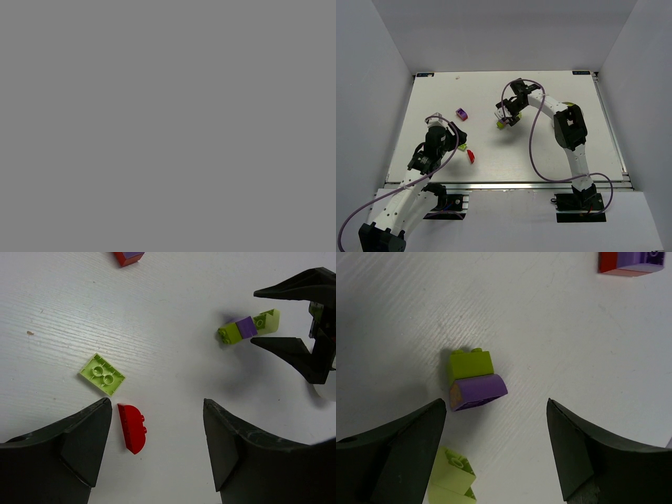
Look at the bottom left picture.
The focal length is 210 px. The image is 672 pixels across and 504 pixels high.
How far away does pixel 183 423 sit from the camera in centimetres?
32.7

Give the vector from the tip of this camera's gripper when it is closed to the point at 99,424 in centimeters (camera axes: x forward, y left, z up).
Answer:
(-2.6, 3.3, -1.0)

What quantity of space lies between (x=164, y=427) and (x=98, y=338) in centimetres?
15.7

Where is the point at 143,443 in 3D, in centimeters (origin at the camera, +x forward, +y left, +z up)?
(26.2, 2.6, -8.0)

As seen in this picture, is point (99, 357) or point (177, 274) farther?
point (177, 274)

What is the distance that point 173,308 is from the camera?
12.65 inches

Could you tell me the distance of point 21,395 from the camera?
8.94 inches

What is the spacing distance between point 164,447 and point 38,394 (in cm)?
18.3

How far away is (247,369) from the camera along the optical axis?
1.305ft

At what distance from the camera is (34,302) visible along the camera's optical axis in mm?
234

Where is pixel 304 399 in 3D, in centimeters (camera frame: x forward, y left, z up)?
(49.1, -33.9, -4.6)

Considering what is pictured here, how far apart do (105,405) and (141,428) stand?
134mm

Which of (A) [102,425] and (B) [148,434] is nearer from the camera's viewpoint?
(A) [102,425]

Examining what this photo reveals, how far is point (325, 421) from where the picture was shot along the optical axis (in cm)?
53.4

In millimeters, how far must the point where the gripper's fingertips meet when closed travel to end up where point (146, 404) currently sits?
151

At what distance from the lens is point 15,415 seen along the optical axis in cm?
22.4

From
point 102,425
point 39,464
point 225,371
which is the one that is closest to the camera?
point 39,464

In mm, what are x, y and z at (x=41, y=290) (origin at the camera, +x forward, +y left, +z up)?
(237, 143, 104)

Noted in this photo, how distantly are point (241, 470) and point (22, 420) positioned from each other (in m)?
0.24

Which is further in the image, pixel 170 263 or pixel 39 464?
pixel 170 263

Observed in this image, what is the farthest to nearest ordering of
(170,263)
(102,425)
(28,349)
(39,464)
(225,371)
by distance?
(225,371) > (170,263) > (28,349) > (102,425) > (39,464)

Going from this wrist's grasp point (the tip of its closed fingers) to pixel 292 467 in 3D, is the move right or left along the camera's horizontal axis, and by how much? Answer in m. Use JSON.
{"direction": "right", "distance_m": 0.037}

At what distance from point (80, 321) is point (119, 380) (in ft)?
0.29

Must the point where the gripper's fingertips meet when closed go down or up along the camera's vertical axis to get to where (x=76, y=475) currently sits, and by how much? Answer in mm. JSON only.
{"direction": "down", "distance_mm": 26}

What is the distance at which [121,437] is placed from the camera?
28.0cm

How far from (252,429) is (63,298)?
25.7 centimetres

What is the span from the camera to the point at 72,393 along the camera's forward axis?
252 mm
